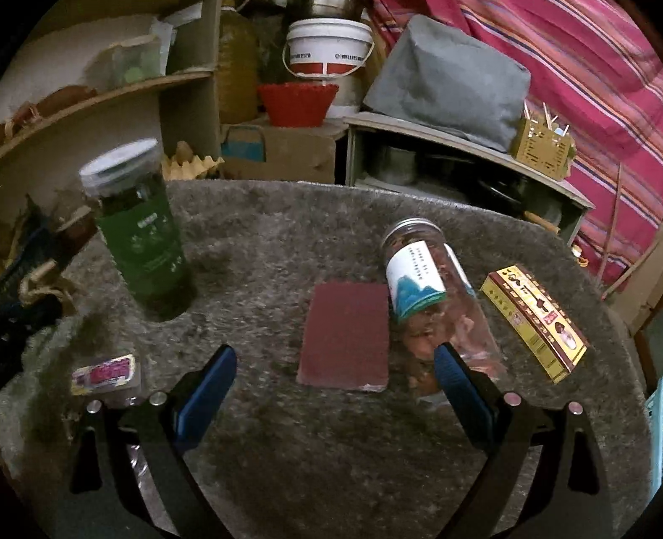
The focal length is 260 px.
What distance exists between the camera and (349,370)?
0.144 metres

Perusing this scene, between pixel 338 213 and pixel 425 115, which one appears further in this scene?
pixel 425 115

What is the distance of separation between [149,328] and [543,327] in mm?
320

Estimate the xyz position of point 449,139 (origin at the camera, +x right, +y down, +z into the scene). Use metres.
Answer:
(0.295, -0.328, 0.543)

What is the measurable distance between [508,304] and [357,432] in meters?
0.166

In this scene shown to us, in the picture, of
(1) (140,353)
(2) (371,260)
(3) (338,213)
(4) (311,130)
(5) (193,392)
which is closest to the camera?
(5) (193,392)

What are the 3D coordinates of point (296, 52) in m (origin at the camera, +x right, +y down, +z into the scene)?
(-0.121, -0.731, 0.638)

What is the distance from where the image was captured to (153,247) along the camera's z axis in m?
0.139

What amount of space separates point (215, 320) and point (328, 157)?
48.7cm

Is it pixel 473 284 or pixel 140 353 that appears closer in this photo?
pixel 140 353

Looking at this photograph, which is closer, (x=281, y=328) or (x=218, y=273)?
(x=281, y=328)

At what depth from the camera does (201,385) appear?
0.253 ft

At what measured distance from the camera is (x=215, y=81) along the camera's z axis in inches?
19.39

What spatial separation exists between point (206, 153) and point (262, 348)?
2.260ft

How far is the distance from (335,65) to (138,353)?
87.6 cm

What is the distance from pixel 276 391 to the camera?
0.143 m

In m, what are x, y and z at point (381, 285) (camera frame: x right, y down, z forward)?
(0.038, 0.012, 0.192)

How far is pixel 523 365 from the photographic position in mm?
154

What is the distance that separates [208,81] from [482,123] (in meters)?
0.750

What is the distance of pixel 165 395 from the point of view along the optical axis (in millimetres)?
66

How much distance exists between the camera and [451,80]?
0.508 meters

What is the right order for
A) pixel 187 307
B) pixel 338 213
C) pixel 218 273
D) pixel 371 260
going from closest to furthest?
1. pixel 187 307
2. pixel 218 273
3. pixel 371 260
4. pixel 338 213

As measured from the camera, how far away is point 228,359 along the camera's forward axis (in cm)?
10.0
